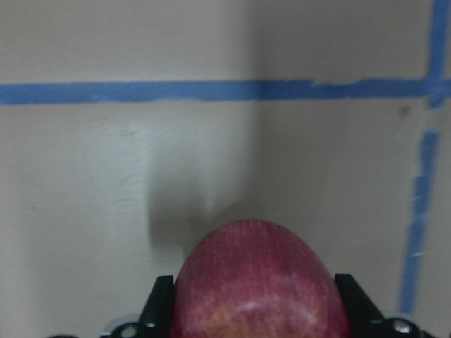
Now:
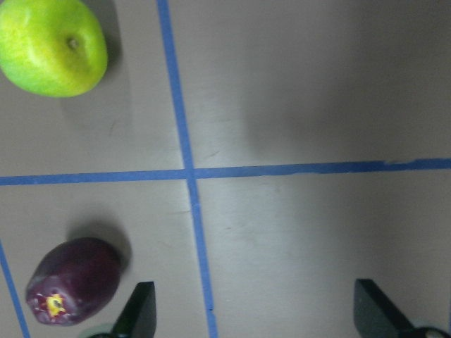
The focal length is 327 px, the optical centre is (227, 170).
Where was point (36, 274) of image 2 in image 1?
out of view
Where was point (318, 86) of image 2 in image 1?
out of view
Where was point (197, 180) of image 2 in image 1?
out of view
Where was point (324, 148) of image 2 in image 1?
[210, 52]
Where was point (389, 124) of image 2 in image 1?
[318, 13]
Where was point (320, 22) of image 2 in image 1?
out of view
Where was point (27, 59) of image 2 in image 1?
out of view
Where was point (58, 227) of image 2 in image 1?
out of view
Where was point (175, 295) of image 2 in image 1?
out of view
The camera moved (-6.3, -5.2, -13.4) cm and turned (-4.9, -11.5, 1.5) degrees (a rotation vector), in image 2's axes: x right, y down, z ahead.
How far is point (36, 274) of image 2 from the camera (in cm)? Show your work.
Same point in image 1: out of view, so can't triangulate
Estimated depth ≈ 29.5 cm
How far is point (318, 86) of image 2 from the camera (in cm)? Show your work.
Same point in image 1: out of view, so can't triangulate
Estimated depth ≈ 27.3 cm
